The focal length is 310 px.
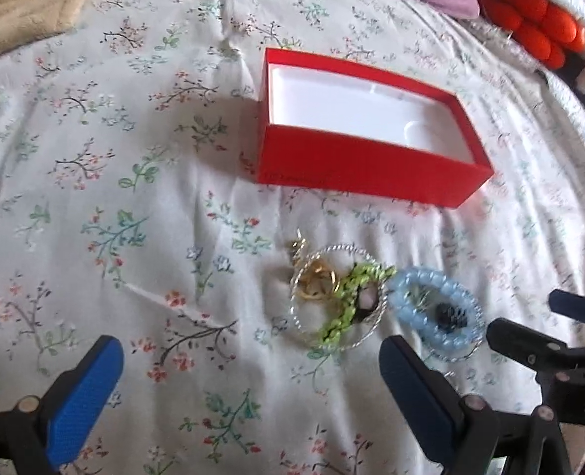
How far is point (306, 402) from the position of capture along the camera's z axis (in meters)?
0.152

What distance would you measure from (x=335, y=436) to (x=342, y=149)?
0.169 metres

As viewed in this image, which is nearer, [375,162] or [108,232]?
[108,232]

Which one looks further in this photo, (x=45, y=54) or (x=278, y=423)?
(x=45, y=54)

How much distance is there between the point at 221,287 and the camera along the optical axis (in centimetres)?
16.7

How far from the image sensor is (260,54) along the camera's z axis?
279mm

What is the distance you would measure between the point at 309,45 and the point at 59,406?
0.373 meters

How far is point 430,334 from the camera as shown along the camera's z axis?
186mm

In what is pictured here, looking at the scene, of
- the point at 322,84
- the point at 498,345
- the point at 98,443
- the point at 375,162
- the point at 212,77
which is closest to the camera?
the point at 98,443

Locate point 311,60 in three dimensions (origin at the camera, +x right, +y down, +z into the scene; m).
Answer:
(0.020, -0.140, 0.212)

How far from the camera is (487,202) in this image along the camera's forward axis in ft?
0.823

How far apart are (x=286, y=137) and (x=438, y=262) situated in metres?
0.144

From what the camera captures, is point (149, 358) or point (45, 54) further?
point (45, 54)

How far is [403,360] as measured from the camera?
0.092m

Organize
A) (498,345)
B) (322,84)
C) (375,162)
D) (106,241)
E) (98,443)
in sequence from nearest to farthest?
(98,443)
(498,345)
(106,241)
(375,162)
(322,84)

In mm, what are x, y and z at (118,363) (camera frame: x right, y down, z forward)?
(-63, 46, 91)

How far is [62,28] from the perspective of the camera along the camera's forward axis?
0.228 metres

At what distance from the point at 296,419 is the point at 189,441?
0.059 meters

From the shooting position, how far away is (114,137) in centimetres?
20.0

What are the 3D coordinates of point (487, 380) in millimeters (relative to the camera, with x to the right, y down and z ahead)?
(151, 102, 176)

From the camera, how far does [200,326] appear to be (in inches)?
6.09

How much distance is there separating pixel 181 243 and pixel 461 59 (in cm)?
47.8

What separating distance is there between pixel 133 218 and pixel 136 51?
0.231 meters
